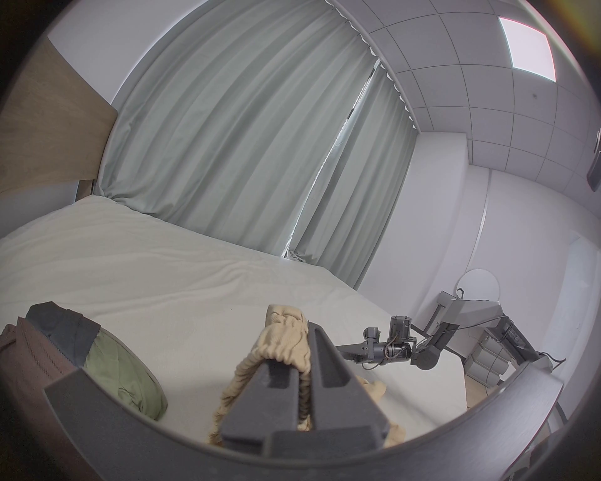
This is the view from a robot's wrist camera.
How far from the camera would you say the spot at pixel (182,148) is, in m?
~0.730 m

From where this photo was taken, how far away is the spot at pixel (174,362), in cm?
~19.7 cm

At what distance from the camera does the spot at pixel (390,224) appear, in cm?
~208.5 cm

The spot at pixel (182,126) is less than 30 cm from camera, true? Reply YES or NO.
NO

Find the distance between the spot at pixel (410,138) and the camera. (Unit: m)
~1.877 m

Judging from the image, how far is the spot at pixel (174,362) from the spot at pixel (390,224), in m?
~2.438 m

